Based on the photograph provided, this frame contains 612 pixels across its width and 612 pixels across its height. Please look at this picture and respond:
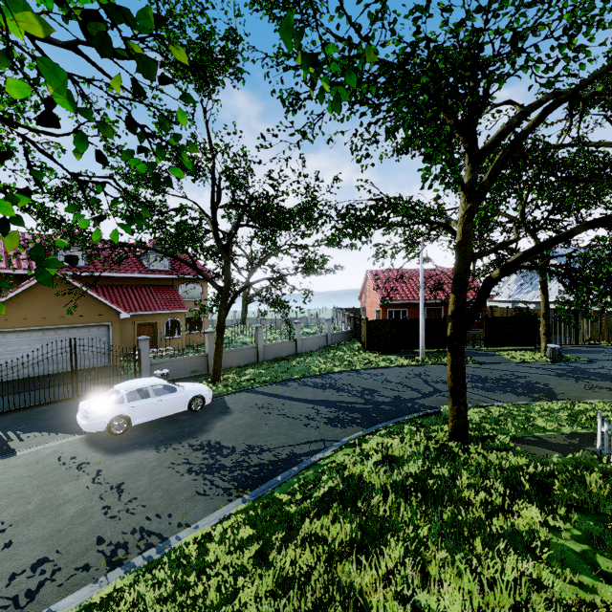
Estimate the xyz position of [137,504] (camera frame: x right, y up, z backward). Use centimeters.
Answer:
(-372, -437, -675)

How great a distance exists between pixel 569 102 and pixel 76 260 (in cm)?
1433

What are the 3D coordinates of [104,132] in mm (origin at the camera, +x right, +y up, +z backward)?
(-1547, 1334, -2352)

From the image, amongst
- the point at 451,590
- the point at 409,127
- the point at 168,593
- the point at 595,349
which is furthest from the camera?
the point at 595,349

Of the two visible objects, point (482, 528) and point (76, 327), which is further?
point (76, 327)

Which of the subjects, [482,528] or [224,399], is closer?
[482,528]

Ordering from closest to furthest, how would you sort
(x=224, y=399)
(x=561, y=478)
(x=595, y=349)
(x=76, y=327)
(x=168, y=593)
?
1. (x=168, y=593)
2. (x=561, y=478)
3. (x=224, y=399)
4. (x=76, y=327)
5. (x=595, y=349)

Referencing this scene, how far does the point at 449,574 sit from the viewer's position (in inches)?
183

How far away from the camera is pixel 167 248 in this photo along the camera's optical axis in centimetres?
1750

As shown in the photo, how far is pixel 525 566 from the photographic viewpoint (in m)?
4.71

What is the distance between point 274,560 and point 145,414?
776cm

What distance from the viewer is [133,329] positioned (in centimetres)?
2275

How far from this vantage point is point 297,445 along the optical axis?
927 centimetres

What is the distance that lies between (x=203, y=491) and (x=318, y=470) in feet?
9.21

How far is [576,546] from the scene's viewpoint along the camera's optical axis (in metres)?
5.10

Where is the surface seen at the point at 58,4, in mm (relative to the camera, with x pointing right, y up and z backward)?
(-1431, 1747, -1771)

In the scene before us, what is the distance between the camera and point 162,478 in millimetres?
7695

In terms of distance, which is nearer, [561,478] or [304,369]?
[561,478]

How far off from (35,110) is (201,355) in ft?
41.2

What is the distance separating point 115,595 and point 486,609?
5.36 m

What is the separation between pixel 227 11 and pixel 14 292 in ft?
51.8

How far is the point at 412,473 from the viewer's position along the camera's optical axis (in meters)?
7.20

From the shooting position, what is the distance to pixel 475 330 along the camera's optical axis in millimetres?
27188
